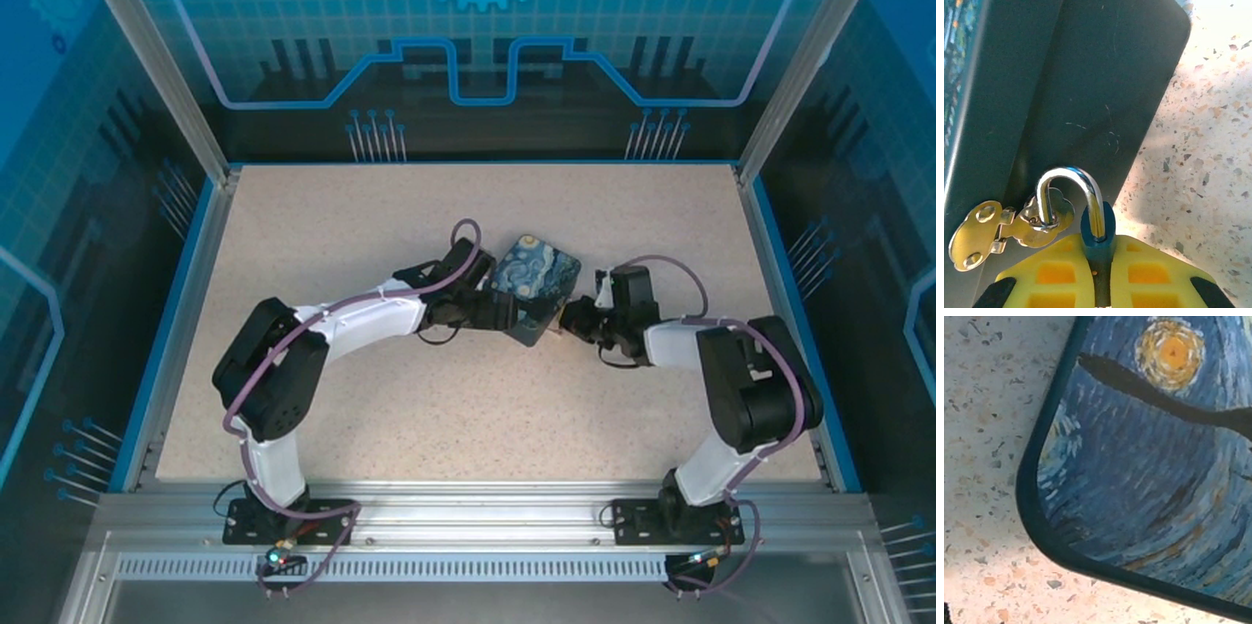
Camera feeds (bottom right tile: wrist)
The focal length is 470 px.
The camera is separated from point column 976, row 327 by 0.15 metres.
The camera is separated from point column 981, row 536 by 0.15 metres.
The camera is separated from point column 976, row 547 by 0.15 metres.
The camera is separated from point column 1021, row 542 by 0.15 metres.
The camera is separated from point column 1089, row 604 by 0.15 metres.
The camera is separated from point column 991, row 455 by 0.15 metres.
